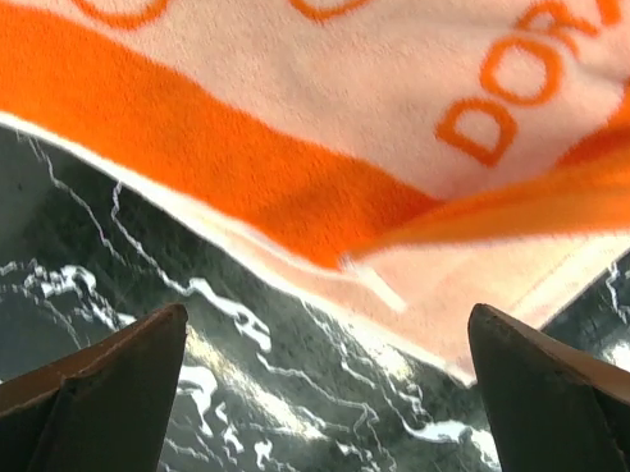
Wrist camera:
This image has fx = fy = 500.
The range from the camera to the spot at (x=86, y=369) is 9.6 centimetres.
Along the camera's viewing axis, the spot at (x=611, y=138) is 16.5 centimetres out.
From the camera's viewpoint, the farther of the spot at (x=109, y=259) and the spot at (x=240, y=0) is the spot at (x=109, y=259).
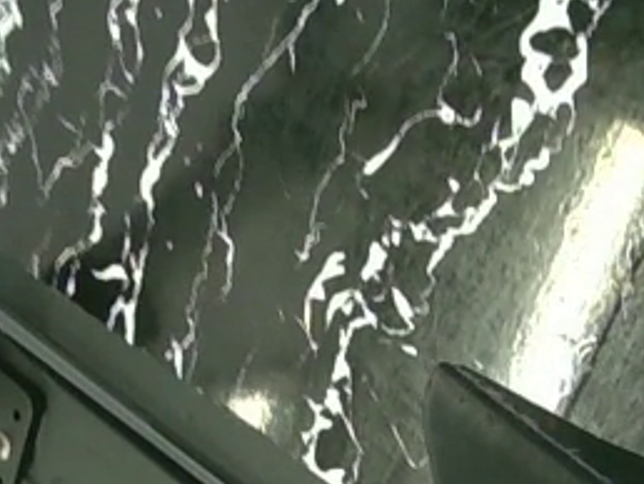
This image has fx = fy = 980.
The range from the camera to the spot at (x=11, y=460) is 49.1 centimetres.
Along the camera's viewing axis, the spot at (x=478, y=96) is 35.5 centimetres out.
From the camera's viewpoint, the farther of the spot at (x=228, y=407) and the spot at (x=570, y=365) is the spot at (x=228, y=407).
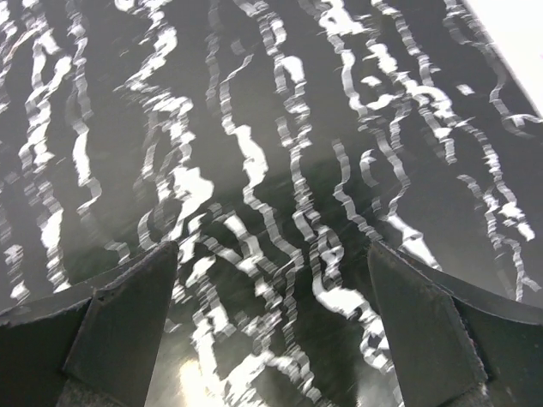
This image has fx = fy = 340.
The range from the camera to the spot at (x=99, y=226) is 27.1 centimetres.
Along the camera's viewing axis, the spot at (x=217, y=57) is 29.7 centimetres out.
From the camera's viewpoint, the farther of the spot at (x=208, y=261) and the spot at (x=492, y=341) is the spot at (x=208, y=261).
